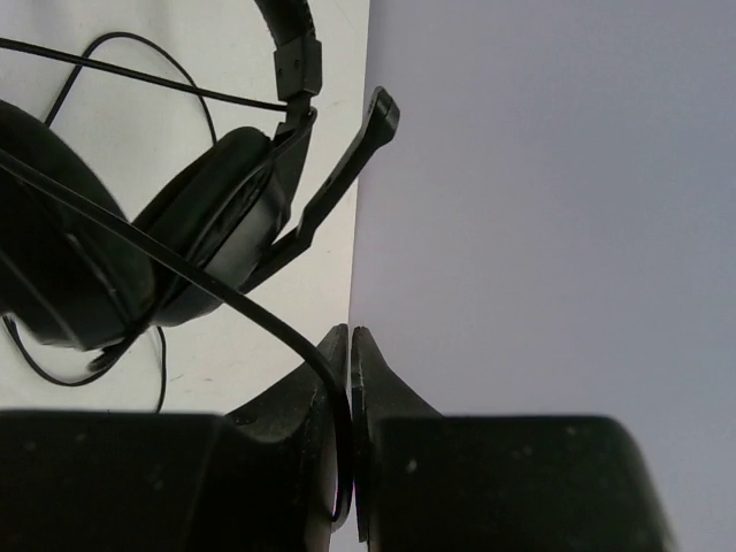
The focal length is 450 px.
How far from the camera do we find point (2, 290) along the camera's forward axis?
13.5 centimetres

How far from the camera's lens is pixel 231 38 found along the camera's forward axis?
0.397 meters

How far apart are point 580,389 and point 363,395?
0.594 metres

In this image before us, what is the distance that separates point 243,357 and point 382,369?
1.451 feet

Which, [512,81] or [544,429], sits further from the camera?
[512,81]

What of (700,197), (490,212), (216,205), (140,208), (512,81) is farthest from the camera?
(490,212)

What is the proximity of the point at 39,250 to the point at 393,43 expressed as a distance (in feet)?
1.831

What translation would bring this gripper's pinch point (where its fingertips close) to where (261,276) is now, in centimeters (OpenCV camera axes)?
(-4.2, -1.9, 5.5)

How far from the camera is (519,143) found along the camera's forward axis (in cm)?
54.5

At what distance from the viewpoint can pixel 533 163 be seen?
21.40 inches

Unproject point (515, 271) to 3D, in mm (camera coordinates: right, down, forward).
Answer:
(194, -14, 591)

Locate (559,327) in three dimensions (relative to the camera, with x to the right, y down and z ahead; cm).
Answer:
(24.9, 5.8, 58.4)

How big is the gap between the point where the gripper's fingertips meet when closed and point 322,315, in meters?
0.507

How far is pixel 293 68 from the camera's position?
0.696 feet

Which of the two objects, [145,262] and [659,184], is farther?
[659,184]

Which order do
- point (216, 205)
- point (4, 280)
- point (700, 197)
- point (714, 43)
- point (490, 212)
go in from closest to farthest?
point (4, 280) → point (216, 205) → point (714, 43) → point (700, 197) → point (490, 212)

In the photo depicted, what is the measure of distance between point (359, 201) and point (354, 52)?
0.200m

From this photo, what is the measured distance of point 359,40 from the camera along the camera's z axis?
0.572 metres

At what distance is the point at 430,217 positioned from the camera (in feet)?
2.053

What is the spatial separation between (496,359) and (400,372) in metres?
0.158

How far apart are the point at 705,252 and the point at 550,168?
0.189 meters

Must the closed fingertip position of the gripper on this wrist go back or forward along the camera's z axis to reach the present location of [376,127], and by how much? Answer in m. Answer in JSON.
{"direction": "forward", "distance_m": 0.023}

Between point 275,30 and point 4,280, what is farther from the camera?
point 275,30

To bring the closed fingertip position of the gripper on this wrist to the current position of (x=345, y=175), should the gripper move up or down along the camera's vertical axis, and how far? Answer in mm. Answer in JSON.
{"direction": "up", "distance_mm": 61}

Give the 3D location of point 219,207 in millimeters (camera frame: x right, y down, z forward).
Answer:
(-56, -28, 170)

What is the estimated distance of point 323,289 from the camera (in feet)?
2.092

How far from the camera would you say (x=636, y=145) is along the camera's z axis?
1.601 feet
